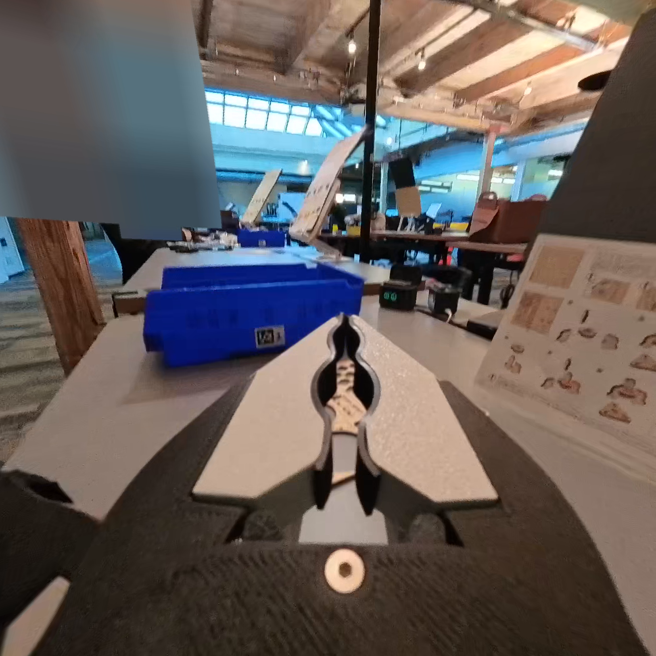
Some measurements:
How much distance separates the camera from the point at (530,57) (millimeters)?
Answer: 4792 mm
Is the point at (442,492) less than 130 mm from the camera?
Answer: Yes
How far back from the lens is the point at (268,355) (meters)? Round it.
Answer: 0.47 m
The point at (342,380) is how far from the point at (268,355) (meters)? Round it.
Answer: 0.13 m
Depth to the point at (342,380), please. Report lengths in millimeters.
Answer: 385 mm
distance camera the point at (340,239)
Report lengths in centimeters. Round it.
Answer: 461 cm
